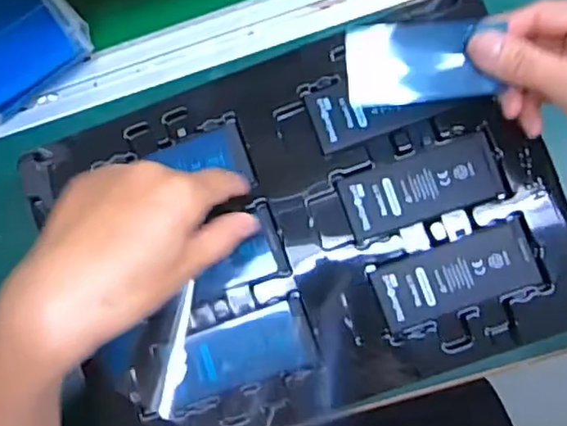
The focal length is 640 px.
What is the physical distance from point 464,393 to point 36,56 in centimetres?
49.2

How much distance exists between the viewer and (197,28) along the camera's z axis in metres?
0.538

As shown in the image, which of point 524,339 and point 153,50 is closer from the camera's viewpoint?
point 524,339

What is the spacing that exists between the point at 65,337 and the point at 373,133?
24.1 cm

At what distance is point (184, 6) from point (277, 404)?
0.361m

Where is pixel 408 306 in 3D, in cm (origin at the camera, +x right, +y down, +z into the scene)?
(8.0, 6.0, 41.3)

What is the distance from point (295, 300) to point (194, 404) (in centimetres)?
9.4

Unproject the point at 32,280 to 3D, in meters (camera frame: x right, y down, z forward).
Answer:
(-0.113, 0.030, 0.280)

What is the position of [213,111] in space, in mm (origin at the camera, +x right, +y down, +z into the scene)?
(-48, -69, 431)

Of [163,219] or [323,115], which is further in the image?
[323,115]

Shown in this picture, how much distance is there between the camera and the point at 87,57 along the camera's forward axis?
531 mm

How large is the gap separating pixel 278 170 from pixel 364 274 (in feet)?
0.289

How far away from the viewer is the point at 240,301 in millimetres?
418

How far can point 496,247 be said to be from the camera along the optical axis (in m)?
0.415

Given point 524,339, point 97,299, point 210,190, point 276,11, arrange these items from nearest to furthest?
1. point 97,299
2. point 210,190
3. point 524,339
4. point 276,11

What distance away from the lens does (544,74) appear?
0.349m

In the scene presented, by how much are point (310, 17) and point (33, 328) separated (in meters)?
0.364

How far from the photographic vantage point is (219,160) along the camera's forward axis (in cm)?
42.8

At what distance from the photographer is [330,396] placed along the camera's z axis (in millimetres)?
407

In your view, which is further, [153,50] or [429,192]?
[153,50]

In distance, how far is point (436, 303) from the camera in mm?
413

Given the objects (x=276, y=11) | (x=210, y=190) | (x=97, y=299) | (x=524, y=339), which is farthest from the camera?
(x=276, y=11)

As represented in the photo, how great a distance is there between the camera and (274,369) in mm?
413
